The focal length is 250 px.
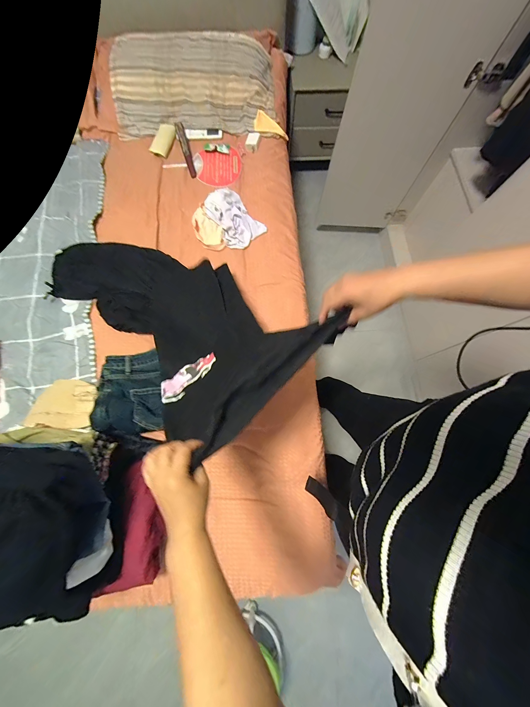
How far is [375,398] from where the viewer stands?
0.711m

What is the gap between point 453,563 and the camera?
0.160 meters

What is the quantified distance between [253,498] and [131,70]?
5.805ft

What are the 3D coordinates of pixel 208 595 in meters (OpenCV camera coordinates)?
(-0.062, 0.267, 0.273)

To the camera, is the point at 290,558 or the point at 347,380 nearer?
the point at 290,558

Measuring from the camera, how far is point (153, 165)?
3.510 ft

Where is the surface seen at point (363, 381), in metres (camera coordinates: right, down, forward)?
(0.589, 0.169, 1.472)

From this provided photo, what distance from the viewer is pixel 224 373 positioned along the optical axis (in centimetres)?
53.9

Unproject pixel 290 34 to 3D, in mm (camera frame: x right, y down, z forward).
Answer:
(132, -1634, 1267)

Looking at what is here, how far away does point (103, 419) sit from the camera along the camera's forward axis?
0.634m

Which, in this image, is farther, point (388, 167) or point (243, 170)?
point (388, 167)

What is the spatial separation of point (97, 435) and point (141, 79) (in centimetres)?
147.7

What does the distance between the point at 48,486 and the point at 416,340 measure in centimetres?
151.8

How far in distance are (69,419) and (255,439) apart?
0.511 m

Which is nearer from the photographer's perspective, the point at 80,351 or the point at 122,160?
the point at 80,351

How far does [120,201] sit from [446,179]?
143.8 centimetres

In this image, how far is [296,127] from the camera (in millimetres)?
1521

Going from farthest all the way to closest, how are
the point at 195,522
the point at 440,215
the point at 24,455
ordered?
the point at 440,215
the point at 24,455
the point at 195,522

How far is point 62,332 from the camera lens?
0.817m

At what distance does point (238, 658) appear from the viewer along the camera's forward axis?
0.242 m

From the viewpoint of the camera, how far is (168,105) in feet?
3.573

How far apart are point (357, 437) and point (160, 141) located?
1.419 metres

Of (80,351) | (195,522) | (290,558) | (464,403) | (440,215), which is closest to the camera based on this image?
(464,403)
